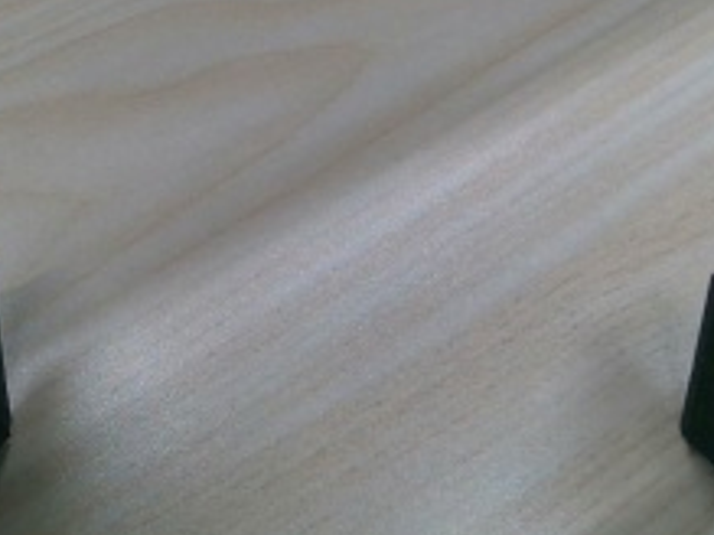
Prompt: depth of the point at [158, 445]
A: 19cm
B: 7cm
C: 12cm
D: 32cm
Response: C: 12cm

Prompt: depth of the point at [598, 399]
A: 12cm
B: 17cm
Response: A: 12cm

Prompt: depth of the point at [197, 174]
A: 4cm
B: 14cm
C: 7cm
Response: B: 14cm

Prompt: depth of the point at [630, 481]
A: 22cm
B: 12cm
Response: B: 12cm

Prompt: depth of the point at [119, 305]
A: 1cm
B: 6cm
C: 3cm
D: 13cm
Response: D: 13cm

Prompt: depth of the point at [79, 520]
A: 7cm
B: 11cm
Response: B: 11cm

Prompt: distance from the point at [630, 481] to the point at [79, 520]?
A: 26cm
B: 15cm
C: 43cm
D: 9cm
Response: D: 9cm

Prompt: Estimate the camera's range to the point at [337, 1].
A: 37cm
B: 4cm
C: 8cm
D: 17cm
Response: D: 17cm

